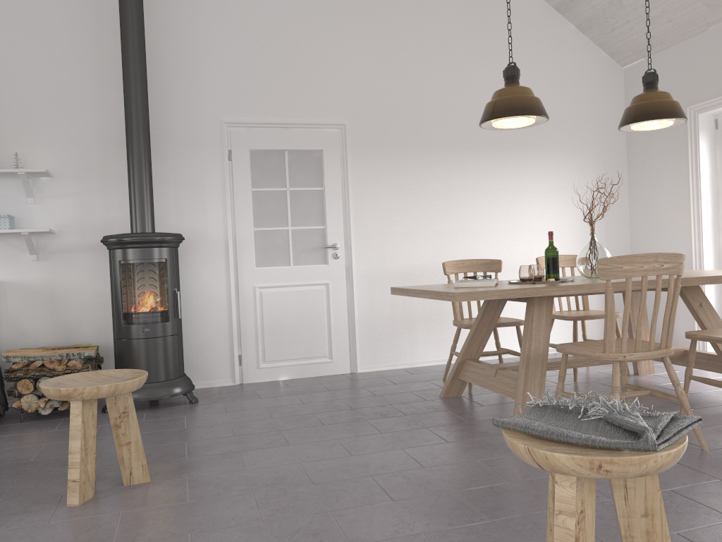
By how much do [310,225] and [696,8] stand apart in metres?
3.46

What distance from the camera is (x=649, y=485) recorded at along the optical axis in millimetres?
1507

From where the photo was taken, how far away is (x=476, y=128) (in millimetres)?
5502

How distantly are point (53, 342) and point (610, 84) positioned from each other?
530 cm

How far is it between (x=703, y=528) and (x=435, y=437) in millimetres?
1386

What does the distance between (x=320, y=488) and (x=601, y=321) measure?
411 cm

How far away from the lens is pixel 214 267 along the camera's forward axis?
4884 mm

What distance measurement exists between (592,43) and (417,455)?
457cm

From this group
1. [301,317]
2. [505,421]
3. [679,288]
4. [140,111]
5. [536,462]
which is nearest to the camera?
[536,462]

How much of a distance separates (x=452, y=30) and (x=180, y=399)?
3.78 meters

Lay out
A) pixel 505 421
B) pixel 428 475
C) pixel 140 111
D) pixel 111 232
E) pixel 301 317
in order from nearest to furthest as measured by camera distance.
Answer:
pixel 505 421
pixel 428 475
pixel 140 111
pixel 111 232
pixel 301 317

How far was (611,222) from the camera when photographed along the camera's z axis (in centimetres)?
589

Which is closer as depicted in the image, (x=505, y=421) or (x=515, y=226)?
(x=505, y=421)

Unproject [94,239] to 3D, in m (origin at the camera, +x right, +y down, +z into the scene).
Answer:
(-1.98, -0.23, 4.64)

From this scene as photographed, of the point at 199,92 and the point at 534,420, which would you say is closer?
the point at 534,420

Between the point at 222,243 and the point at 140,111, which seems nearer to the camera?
the point at 140,111

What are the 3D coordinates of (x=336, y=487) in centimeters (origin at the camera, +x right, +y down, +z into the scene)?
(-10, 89, 258)

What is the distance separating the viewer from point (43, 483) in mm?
2802

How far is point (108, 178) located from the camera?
4.67 m

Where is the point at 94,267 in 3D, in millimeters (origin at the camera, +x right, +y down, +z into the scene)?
(-1981, -24, 4642)

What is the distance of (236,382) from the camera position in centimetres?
492

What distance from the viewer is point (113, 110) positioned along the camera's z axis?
4677mm

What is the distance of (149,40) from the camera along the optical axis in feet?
15.6
